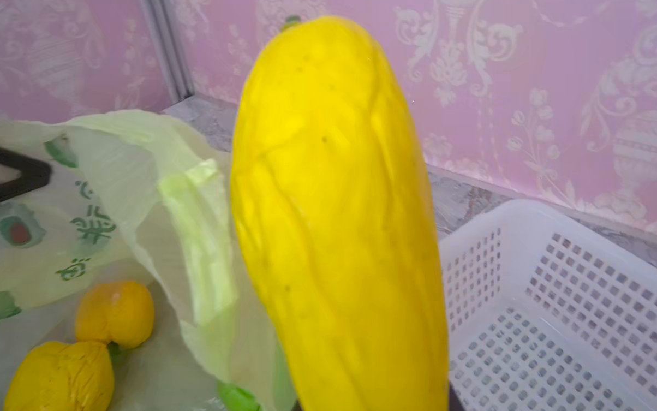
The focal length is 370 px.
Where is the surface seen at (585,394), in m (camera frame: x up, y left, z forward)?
(-0.163, -0.238, 0.320)

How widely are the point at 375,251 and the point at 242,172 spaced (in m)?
0.03

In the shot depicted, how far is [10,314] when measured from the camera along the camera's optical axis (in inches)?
11.93

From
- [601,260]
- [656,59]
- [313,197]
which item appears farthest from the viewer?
[656,59]

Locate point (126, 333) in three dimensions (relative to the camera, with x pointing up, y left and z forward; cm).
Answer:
(-10.8, 18.1, 37.1)

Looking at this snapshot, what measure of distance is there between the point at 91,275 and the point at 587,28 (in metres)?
0.56

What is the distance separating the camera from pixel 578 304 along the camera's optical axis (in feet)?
1.11

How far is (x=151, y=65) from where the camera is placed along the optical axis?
819mm

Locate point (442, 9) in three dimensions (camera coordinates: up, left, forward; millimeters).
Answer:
(252, -157, 472)

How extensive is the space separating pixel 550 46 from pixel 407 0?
20.0cm

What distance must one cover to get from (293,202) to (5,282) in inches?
12.64

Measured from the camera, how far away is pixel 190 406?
35.5 cm

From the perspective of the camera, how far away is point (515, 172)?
53.9 centimetres

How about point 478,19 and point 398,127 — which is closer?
point 398,127

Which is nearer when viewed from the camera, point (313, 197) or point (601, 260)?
point (313, 197)

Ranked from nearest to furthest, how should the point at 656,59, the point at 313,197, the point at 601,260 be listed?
the point at 313,197, the point at 601,260, the point at 656,59

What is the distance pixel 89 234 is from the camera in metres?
0.33

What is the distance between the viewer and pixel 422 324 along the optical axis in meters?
0.07

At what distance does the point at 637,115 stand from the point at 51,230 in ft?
2.00

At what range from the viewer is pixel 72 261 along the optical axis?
32.5 centimetres

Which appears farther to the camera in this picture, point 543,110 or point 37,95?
point 37,95

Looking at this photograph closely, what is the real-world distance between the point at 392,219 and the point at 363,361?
2.4 centimetres

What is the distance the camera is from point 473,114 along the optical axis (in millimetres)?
527
